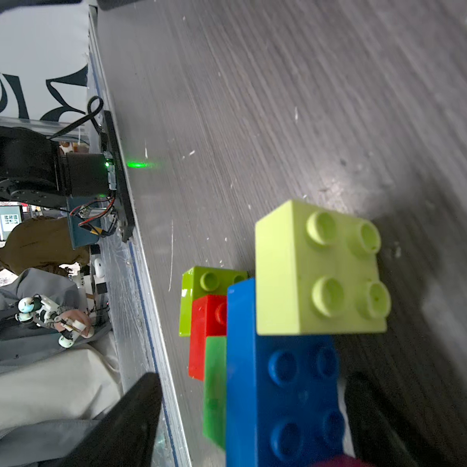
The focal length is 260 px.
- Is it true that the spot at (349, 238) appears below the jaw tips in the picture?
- No.
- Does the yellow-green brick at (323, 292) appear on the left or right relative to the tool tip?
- Confirmed: right.
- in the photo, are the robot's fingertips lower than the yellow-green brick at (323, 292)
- Yes.
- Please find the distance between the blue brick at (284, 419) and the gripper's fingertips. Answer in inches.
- 1 in from the fingertips.
